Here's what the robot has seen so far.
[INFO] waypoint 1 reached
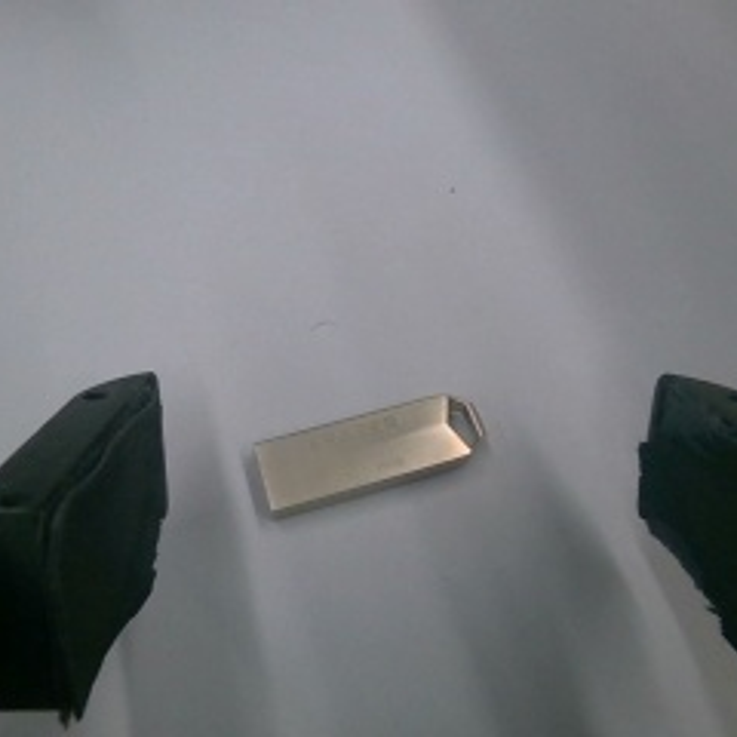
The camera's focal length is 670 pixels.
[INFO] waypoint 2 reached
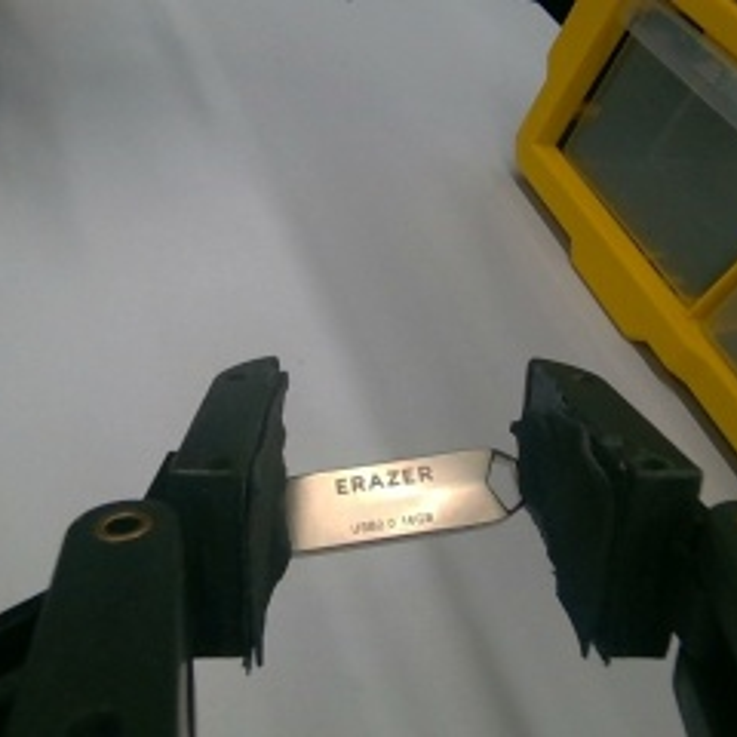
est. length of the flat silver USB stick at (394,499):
3 cm
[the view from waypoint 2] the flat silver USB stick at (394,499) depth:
9 cm
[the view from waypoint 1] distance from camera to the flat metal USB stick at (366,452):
11 cm
